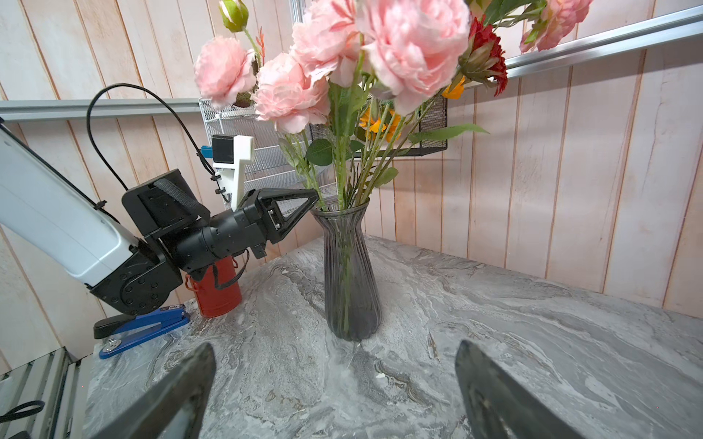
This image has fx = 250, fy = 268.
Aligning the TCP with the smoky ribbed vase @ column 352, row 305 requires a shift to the right.
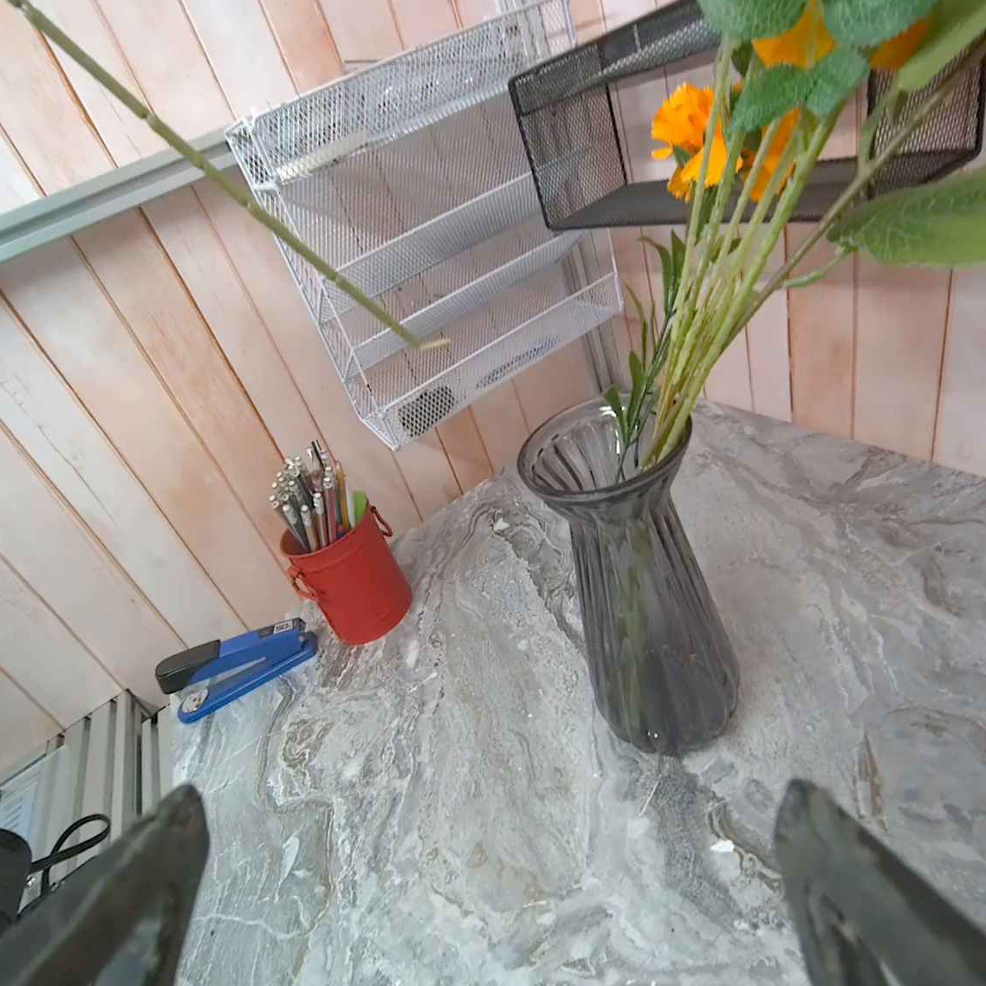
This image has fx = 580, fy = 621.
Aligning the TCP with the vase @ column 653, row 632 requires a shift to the right.
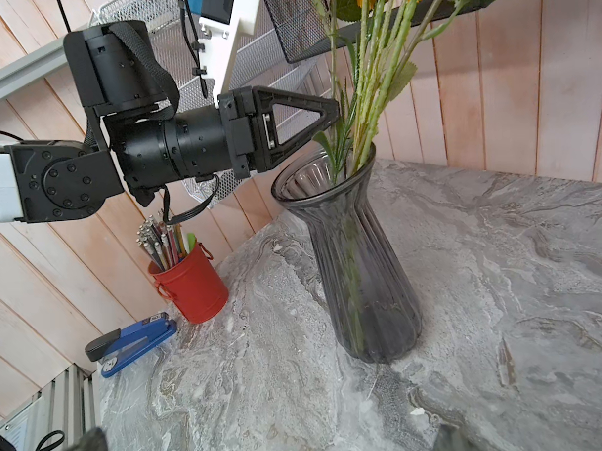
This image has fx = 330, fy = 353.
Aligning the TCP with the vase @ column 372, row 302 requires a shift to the right.
